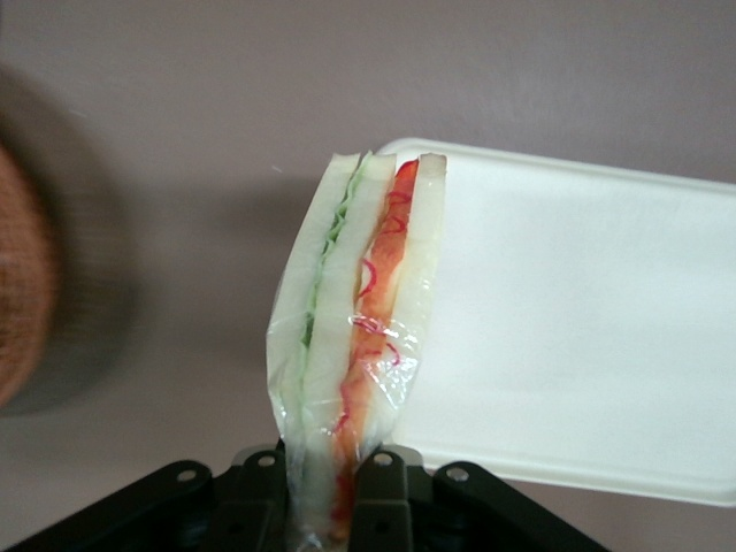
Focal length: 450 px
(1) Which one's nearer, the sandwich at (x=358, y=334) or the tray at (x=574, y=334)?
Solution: Between the sandwich at (x=358, y=334) and the tray at (x=574, y=334), the one closer to the camera is the sandwich.
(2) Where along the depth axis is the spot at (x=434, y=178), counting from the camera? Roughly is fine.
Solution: From the viewpoint of this photo, the spot at (x=434, y=178) is 7 inches away.
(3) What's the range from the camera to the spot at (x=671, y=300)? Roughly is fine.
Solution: The spot at (x=671, y=300) lies at roughly 14 inches from the camera.
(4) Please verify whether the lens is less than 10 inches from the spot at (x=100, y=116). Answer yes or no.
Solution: No.
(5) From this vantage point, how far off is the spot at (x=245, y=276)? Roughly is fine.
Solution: The depth of the spot at (x=245, y=276) is 14 inches.
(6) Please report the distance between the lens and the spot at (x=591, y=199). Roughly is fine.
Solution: The spot at (x=591, y=199) is at a depth of 13 inches.
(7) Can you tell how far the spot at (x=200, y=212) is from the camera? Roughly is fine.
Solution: Measured from the camera, the spot at (x=200, y=212) is 13 inches away.
